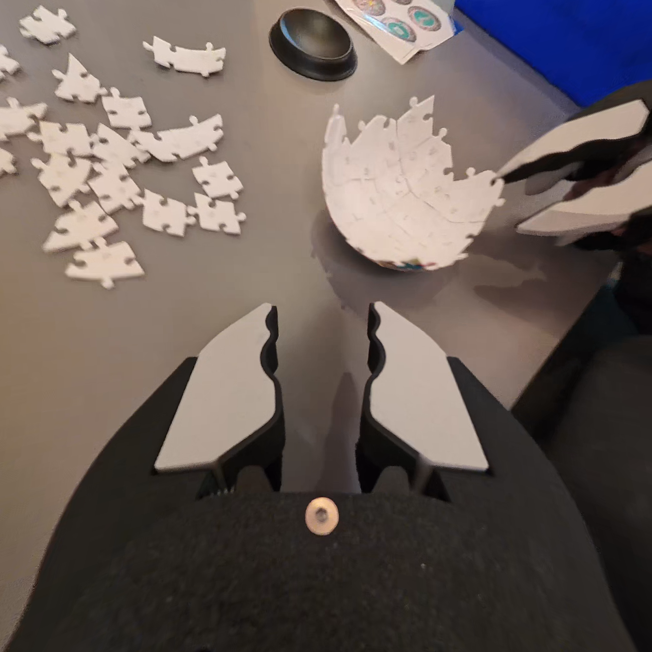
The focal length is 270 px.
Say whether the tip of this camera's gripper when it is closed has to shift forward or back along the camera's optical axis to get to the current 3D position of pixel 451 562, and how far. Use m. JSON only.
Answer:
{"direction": "back", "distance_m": 0.100}

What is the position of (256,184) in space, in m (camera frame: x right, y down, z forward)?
(-0.055, -0.112, 0.217)

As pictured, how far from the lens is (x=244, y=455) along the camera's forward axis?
0.065 m

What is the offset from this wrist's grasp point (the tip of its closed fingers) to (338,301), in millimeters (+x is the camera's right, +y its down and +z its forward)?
(11, -8, 59)

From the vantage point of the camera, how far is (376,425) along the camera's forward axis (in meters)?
0.069

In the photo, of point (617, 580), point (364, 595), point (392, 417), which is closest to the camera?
point (364, 595)

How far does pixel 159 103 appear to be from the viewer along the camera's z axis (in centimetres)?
21.9

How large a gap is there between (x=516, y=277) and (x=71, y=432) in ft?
1.111

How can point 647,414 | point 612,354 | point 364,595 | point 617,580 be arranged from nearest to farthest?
point 364,595, point 617,580, point 647,414, point 612,354

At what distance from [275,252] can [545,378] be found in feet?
0.782

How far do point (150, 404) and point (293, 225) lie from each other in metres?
0.172

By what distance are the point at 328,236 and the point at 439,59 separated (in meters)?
0.300

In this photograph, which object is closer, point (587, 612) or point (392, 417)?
point (587, 612)

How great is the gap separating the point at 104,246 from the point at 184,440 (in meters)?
0.171

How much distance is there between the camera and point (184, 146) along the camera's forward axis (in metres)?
0.209

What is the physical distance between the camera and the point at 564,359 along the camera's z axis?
0.233m

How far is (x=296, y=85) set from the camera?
26.0cm

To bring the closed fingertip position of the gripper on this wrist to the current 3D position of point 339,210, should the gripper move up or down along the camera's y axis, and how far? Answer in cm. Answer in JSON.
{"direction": "up", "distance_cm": 6.8}

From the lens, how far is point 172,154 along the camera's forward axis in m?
0.206

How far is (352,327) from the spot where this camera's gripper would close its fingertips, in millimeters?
60

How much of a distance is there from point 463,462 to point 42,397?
20.1 centimetres

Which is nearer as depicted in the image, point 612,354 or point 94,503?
point 94,503

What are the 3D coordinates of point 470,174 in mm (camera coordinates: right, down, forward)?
(109, -115, 207)

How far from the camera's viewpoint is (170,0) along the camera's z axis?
255 mm

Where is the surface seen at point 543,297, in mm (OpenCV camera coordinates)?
(197, -26, 247)

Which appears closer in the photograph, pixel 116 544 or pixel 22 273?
pixel 116 544

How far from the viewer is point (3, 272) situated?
0.523 ft
